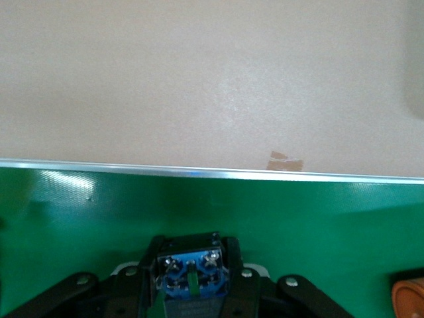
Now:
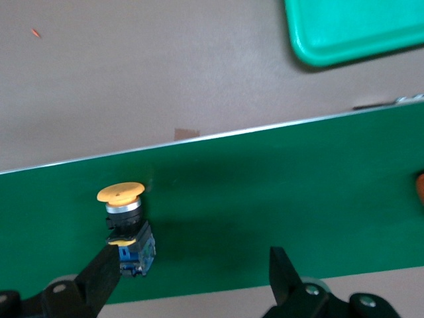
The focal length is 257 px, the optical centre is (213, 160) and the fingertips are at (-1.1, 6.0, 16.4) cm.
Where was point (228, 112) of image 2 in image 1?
[344, 146]
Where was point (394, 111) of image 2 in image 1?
out of view
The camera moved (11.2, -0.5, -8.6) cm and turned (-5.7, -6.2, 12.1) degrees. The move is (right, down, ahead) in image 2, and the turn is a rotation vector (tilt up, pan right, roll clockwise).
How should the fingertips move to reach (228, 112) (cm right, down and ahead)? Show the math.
Same point in image 1: (344, 146)
Lens distortion: small
Corrected for the turn = (344, 146) rotated by (5.7, 6.2, -12.1) degrees = (374, 86)
Parallax in x = 374 - 228 = 146 px
Pixels from centre = 374 - 213 = 161 px
Depth = (focal length * move right - pixels from centre * move ahead) / parallax = (257 * 11.2 - 161 * (-8.6)) / 146 = (2878.4 - (-1384.6)) / 146 = 4263 / 146 = 29.2 cm
Right of the camera = (x - centre x) * depth / focal length = (228 - 213) * 29.2 / 257 = 1.7 cm
Down from the camera = (y - centre y) * depth / focal length = (112 - 160) * 29.2 / 257 = -5.5 cm
From the fingertips = (right, down, depth) - fingertips = (1.7, -5.5, 29.2) - (-1.1, 6.0, 16.4) = (2.8, -11.5, 12.8) cm
Would the fingertips close on that exact spot? no
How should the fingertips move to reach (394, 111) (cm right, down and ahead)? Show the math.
Same point in image 1: out of view, so can't triangulate
Depth by eye: about 21.2 cm
Right of the camera: about 15.1 cm
Down from the camera: about -4.0 cm
From the fingertips = (right, down, depth) - fingertips = (15.1, -4.0, 21.2) - (-1.1, 6.0, 16.4) = (16.2, -10.0, 4.8) cm
Would the fingertips close on that exact spot? no
